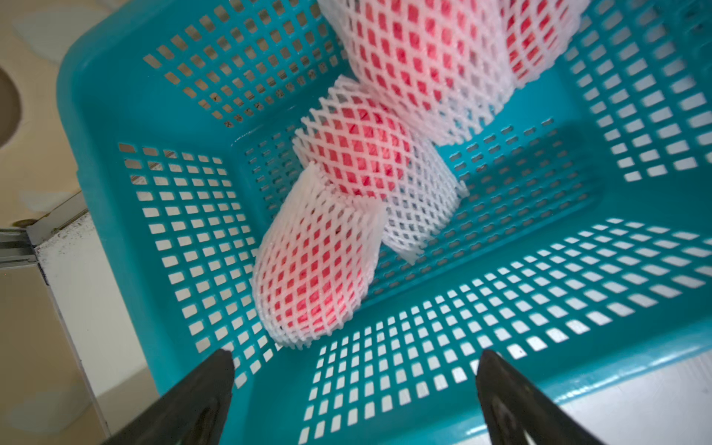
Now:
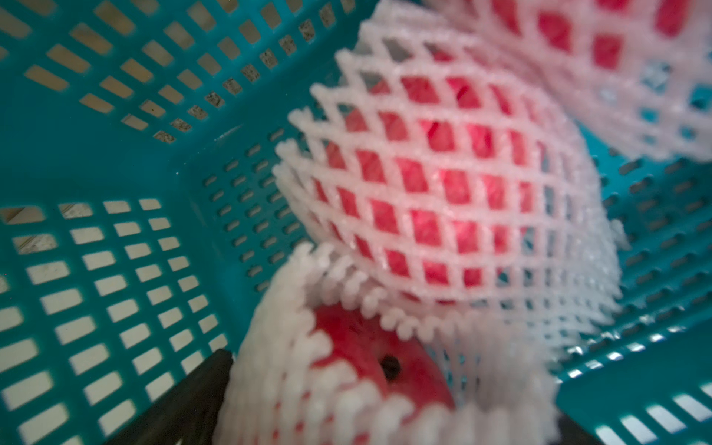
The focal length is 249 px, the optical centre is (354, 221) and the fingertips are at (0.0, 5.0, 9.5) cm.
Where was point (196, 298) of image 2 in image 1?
[239, 215]
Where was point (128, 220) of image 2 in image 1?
[208, 166]
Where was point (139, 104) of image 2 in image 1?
[222, 106]
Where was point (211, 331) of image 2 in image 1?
[246, 234]
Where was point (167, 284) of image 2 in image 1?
[226, 203]
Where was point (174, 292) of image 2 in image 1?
[229, 208]
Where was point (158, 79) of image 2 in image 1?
[234, 94]
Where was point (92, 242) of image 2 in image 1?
[194, 173]
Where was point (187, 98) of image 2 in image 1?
[246, 104]
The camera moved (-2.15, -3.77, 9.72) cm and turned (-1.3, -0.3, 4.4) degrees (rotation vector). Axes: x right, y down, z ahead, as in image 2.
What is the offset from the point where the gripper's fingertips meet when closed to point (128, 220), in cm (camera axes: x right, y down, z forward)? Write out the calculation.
Match in image 1: (208, 166)
Lens distortion: small
With the camera's turn undone = (208, 166) rotated by (1.3, 0.3, -4.4) degrees = (205, 172)
Parallax in x = 205 - 128 = 77 px
Pixels from centre = 205 - 354 = -149 px
Depth = (focal length * move right - pixels from centre * move ahead) / parallax = (249 * (-2.15) - (-149) * 9.72) / 77 = (-535.35 - (-1448.28)) / 77 = 912.93 / 77 = 11.9 cm
Right of the camera = (x - centre x) * depth / focal length = (128 - 354) * 11.9 / 249 = -10.8 cm
Down from the camera = (y - centre y) * depth / focal length = (220 - 221) * 11.9 / 249 = 0.0 cm
Offset = (right, down, depth) - fingertips = (-10.8, 0.0, 11.9) - (0.0, 5.0, 9.5) = (-10.8, -5.0, 2.4) cm
Between the fingers? no
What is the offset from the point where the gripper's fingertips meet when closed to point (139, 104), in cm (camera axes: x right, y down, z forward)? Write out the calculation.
Match in image 1: (222, 106)
Lens distortion: small
With the camera's turn undone = (222, 106) rotated by (1.3, 0.3, -4.4) degrees = (214, 110)
Parallax in x = 214 - 139 = 75 px
Pixels from centre = 214 - 354 = -140 px
Depth = (focal length * move right - pixels from centre * move ahead) / parallax = (249 * (-2.15) - (-140) * 9.72) / 75 = (-535.35 - (-1360.8)) / 75 = 825.45 / 75 = 11.0 cm
Right of the camera ≈ -9.6 cm
Down from the camera ≈ -4.8 cm
Offset = (right, down, depth) - fingertips = (-9.6, -4.8, 11.0) - (0.0, 5.0, 9.5) = (-9.6, -9.8, 1.5) cm
Between the fingers? no
